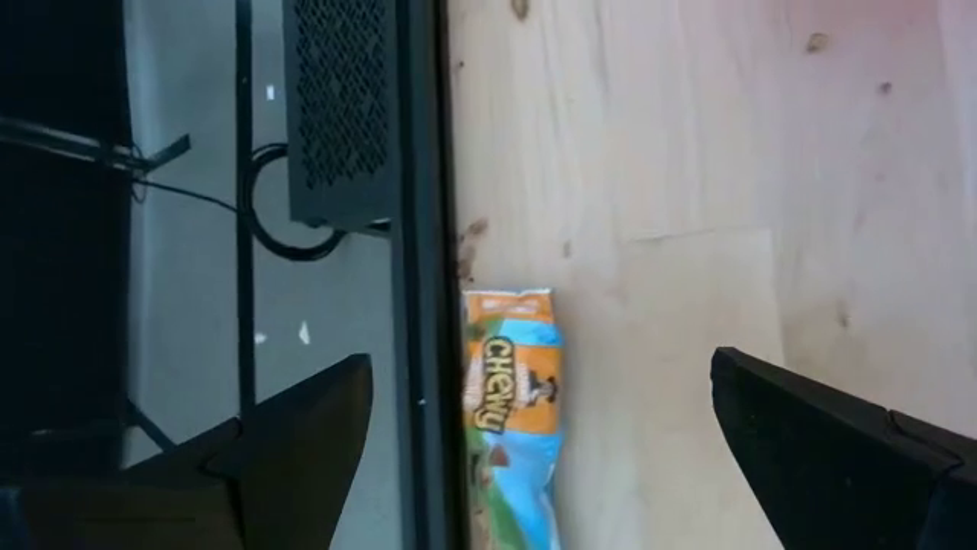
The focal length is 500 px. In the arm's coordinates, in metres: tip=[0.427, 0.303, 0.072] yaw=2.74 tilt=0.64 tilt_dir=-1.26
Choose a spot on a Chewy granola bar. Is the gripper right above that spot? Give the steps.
Chewy granola bar: at (512, 413)
Spot straight below the gripper: (609, 356)
Offset right in the picture ≈ -0.029 m
Offset up in the picture ≈ -0.019 m
Picture right, in the arm's axes = (cos(yaw), sin(yaw)) = (cos(2.74), sin(2.74)) = (-0.920, 0.391)
Picture up, in the arm's axes = (-sin(yaw), cos(yaw)) = (-0.391, -0.920)
Move = offset right × picture right + offset up × picture up = -0.029 × (-0.920, 0.391) + (-0.019) × (-0.391, -0.920) = (0.034, 0.006) m
New position = tip + move = (0.427, 0.303) + (0.034, 0.006) = (0.461, 0.309) m
Distance to move = √(0.034² + 0.006²) = 0.035 m
Lined up (within 0.02 m)? 0.035 ≥ 0.02, so no
